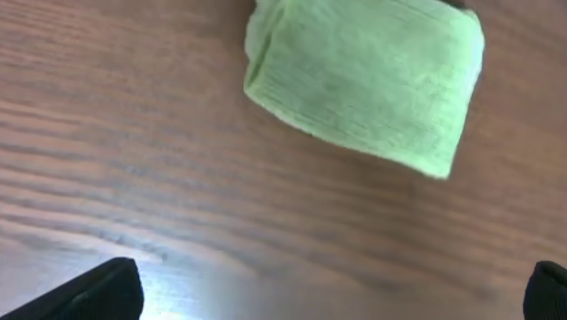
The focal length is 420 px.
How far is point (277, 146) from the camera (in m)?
0.280
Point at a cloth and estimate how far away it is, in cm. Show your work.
Position in the image: (365, 52)
Opposite edges: (252, 14), (472, 89)
Size in pixels = √((472 - 252)² + (89 - 14)²) = 232 px
Actual size ≈ 15.0 cm
Distance = focal length · actual size / size in pixels = 420 · 15.0 / 232 = 27.2 cm
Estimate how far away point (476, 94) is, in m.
0.315
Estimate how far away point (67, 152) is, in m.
0.251
